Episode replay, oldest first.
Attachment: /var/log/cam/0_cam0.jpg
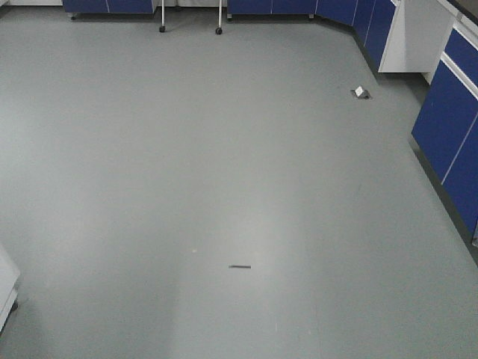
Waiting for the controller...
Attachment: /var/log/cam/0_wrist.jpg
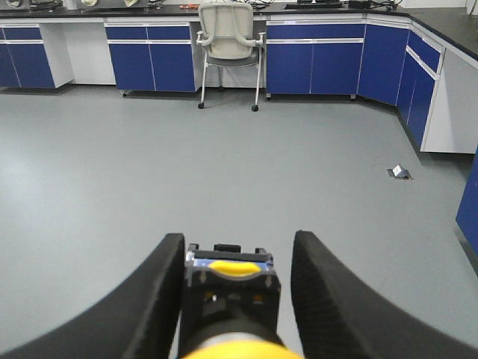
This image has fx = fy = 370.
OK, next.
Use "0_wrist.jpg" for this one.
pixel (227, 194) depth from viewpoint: 2.03 m.
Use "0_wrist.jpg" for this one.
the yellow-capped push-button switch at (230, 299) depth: 0.11 m.
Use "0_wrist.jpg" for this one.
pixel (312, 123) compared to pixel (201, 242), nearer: Pixel (201, 242).
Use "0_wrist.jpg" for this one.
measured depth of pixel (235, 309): 0.10 m.
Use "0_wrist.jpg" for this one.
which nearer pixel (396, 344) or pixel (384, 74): Pixel (396, 344).
